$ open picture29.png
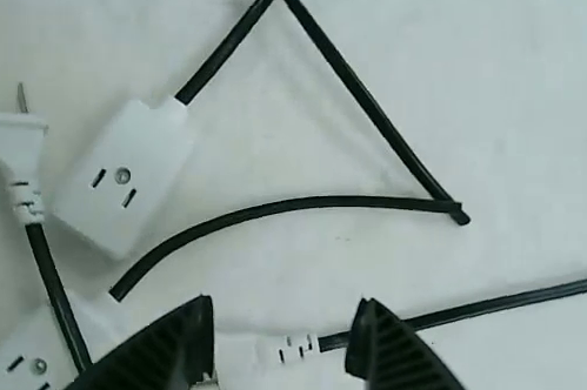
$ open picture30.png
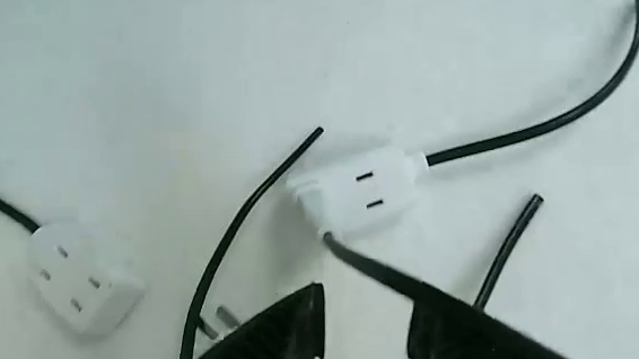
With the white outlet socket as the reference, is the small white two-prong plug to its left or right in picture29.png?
left
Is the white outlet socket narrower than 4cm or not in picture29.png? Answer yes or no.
yes
